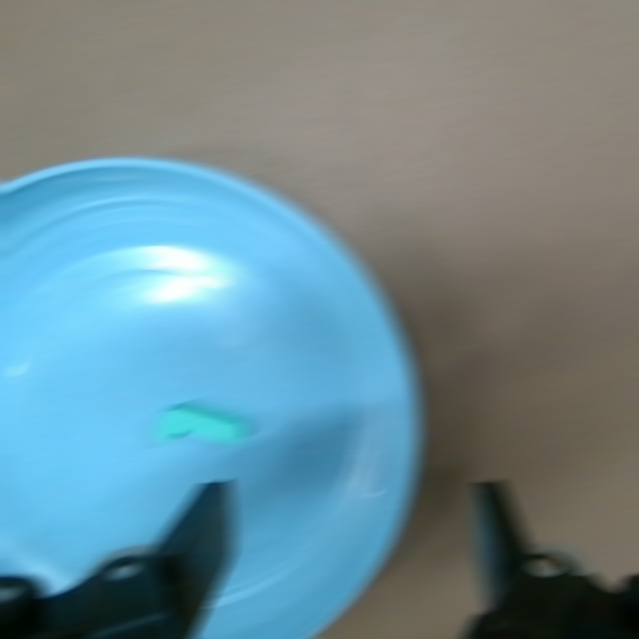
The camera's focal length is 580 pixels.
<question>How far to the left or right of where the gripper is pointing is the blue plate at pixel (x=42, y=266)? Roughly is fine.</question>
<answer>It comes to 5 inches to the left.</answer>
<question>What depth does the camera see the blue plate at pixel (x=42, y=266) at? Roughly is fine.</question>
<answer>8 inches.</answer>
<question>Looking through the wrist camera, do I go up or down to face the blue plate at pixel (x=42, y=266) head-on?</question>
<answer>Direction: up.</answer>
